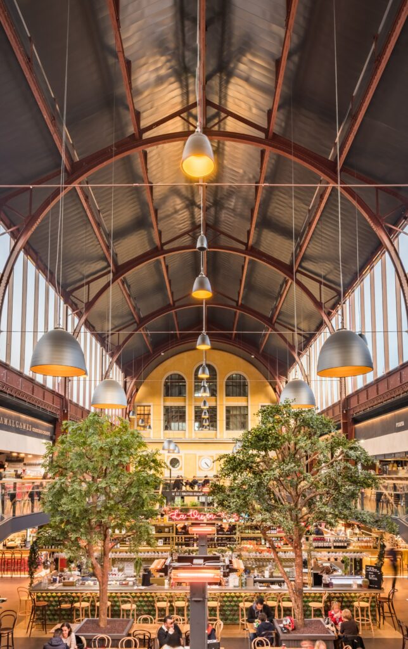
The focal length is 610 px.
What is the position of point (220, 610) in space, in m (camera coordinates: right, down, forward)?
(0.36, 6.18, 13.11)

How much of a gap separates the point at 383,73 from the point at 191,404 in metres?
28.1

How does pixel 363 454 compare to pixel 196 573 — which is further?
pixel 363 454

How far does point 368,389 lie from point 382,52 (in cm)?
1086

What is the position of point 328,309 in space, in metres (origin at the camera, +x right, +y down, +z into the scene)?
(4.43, -0.53, 21.59)

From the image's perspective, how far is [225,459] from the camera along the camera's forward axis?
370 inches

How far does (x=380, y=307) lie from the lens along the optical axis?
16359mm

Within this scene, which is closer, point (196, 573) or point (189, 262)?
point (196, 573)

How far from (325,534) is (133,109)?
13370mm

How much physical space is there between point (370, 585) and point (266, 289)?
14.0 m

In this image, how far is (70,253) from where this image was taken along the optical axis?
59.2ft

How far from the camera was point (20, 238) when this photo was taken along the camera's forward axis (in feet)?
42.8

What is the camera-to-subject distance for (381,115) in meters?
10.9

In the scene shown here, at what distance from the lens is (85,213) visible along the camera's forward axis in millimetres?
16078

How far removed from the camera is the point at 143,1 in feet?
33.0

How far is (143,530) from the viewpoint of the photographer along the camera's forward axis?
941 centimetres

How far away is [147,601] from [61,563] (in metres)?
3.54

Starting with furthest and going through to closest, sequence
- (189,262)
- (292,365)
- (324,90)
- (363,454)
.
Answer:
(292,365) → (189,262) → (324,90) → (363,454)

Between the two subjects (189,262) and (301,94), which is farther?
(189,262)

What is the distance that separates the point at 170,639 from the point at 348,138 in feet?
30.4

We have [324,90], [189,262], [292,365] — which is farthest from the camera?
[292,365]

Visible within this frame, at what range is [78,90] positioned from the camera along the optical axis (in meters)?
11.3

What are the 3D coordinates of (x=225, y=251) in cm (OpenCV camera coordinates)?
(73, -253, 2100)
